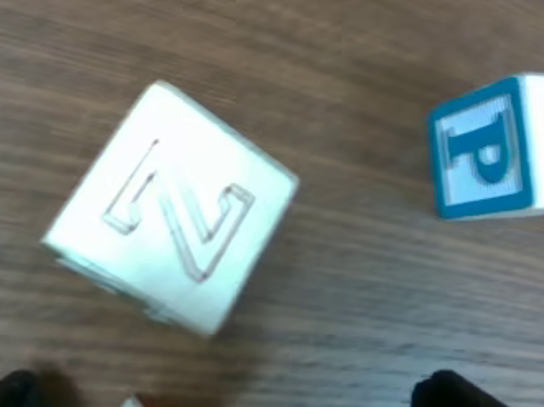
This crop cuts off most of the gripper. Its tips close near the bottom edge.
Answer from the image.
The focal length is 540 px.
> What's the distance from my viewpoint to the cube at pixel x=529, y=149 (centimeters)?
About 11.3 cm.
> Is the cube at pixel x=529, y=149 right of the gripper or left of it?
Right.
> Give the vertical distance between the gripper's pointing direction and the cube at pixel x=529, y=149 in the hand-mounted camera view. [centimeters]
Up by 3.4 cm.
